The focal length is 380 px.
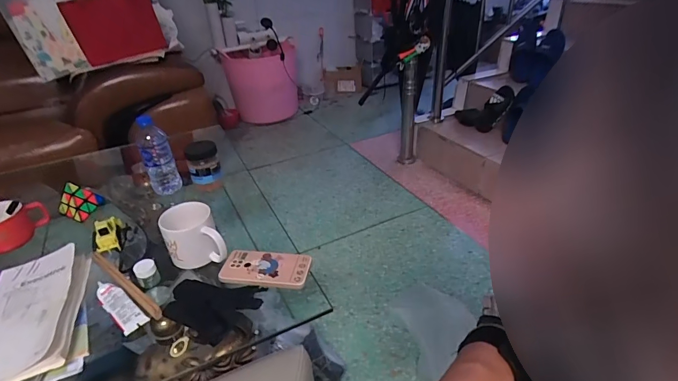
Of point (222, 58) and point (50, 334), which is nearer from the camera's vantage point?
point (50, 334)

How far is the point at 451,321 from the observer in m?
0.885

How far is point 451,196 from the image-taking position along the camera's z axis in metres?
1.640

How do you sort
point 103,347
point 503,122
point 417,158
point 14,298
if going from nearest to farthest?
point 14,298 < point 103,347 < point 503,122 < point 417,158

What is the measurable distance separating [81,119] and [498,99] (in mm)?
1751

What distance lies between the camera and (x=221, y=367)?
0.698 metres

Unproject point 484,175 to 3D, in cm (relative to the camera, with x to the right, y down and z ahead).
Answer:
(60.3, -6.3, 157.6)

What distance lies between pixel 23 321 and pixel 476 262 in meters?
1.187

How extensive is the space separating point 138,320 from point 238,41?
2.448 metres

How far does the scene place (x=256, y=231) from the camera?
1.487 meters

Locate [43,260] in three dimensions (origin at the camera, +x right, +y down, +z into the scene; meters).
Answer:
(-0.536, 0.127, 0.688)

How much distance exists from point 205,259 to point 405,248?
2.720ft

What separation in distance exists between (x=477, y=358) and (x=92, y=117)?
171.9 cm

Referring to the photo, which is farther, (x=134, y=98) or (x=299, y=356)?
(x=134, y=98)

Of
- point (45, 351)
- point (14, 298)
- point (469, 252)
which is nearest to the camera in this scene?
point (45, 351)

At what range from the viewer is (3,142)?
1354 mm

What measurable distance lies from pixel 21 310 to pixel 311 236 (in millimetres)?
952

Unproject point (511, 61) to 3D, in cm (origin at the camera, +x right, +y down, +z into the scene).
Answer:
(84.2, -63.1, 185.3)

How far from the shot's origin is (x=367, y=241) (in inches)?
55.78

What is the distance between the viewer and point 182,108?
163.6cm

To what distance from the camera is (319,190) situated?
177.2 cm

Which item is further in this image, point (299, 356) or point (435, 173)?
point (435, 173)

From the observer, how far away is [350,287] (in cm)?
120.0
